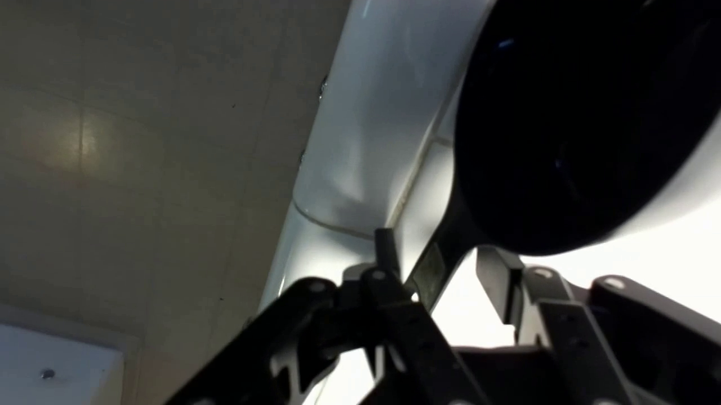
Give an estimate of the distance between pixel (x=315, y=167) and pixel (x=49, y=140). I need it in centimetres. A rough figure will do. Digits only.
132
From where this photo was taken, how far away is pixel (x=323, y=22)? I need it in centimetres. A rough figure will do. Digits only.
100
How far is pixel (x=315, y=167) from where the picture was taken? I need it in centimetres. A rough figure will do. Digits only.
16
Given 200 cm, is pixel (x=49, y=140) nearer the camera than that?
Yes
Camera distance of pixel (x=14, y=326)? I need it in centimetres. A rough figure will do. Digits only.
141
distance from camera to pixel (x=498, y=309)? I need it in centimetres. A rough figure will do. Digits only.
14
